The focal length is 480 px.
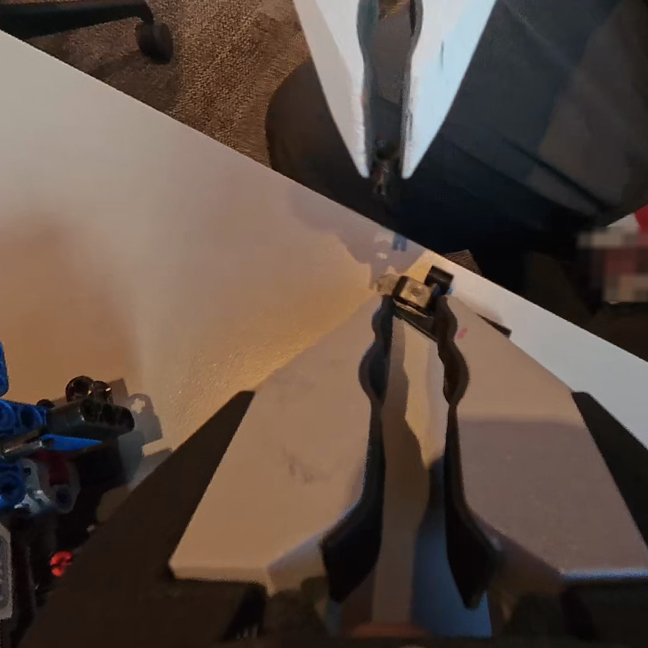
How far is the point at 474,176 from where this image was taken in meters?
0.275

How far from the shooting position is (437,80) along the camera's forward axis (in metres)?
0.124

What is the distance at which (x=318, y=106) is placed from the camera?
371 mm

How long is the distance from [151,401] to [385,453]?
74mm

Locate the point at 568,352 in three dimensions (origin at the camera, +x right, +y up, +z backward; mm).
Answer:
(81, -9, -143)

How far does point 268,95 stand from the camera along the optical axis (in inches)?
41.53

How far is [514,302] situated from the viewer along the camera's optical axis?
0.496ft

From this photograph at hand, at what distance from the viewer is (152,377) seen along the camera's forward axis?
0.536 ft

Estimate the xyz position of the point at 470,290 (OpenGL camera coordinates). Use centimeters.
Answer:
(5.1, 1.1, -15.5)

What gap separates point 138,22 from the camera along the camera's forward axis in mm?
1139

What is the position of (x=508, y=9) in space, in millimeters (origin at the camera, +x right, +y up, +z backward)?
(113, 187, -277)

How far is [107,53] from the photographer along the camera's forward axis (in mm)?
1129

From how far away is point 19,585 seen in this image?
0.339 ft
